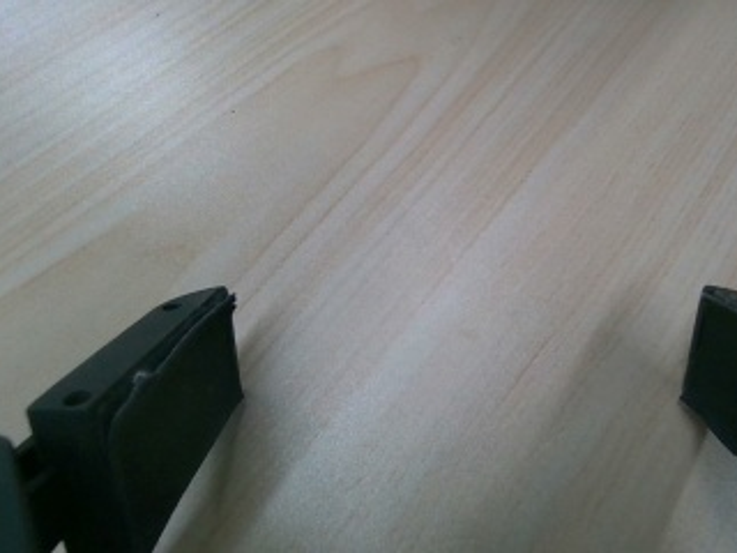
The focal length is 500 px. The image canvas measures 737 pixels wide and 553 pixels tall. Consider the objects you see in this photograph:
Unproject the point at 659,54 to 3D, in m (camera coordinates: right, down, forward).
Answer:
(0.086, -0.066, 0.139)

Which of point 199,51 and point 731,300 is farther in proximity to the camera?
point 199,51

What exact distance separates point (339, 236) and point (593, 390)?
6.3 centimetres

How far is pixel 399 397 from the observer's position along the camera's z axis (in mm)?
98

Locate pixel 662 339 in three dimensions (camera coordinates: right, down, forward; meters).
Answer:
(0.061, 0.013, 0.099)

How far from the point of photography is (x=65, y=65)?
0.489ft

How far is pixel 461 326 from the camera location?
0.103 metres

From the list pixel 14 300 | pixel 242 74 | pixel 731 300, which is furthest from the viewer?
pixel 242 74

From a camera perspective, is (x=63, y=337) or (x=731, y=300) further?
(x=63, y=337)

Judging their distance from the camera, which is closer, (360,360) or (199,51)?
(360,360)

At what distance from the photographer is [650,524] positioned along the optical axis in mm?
85

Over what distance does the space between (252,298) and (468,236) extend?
0.164 feet

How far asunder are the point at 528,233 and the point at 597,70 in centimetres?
6.1

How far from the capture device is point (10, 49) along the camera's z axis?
154mm

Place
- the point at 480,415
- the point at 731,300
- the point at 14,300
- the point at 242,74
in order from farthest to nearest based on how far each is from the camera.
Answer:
the point at 242,74 > the point at 14,300 > the point at 480,415 > the point at 731,300

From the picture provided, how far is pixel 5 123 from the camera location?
14.0 centimetres

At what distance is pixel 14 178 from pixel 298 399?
0.093 m

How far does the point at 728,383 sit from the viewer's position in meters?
0.071

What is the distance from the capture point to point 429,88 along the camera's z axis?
13.6 cm

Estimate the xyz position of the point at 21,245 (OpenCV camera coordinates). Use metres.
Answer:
(-0.079, -0.007, 0.121)

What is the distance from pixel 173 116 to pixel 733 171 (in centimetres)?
14.6

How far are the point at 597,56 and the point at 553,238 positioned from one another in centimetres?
6.6

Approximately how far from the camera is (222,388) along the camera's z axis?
0.276 feet
